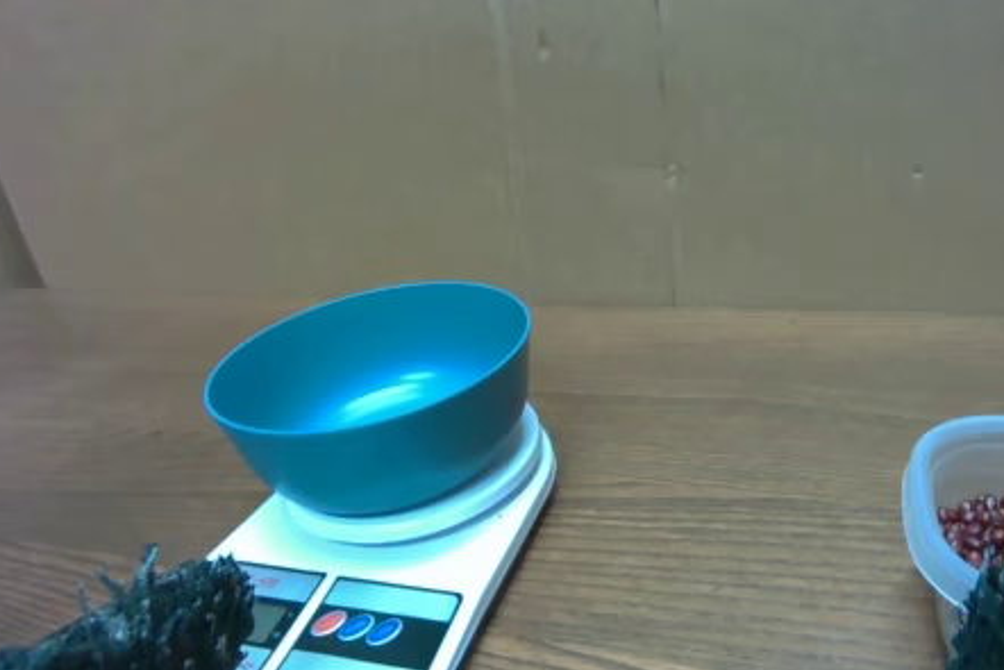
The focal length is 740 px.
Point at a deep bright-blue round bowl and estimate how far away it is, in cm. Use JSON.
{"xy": [369, 398], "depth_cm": 45.4}
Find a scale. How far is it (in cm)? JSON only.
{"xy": [378, 587], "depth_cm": 34.0}
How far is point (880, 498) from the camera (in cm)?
39.3
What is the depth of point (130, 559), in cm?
41.1
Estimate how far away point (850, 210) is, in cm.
57.7
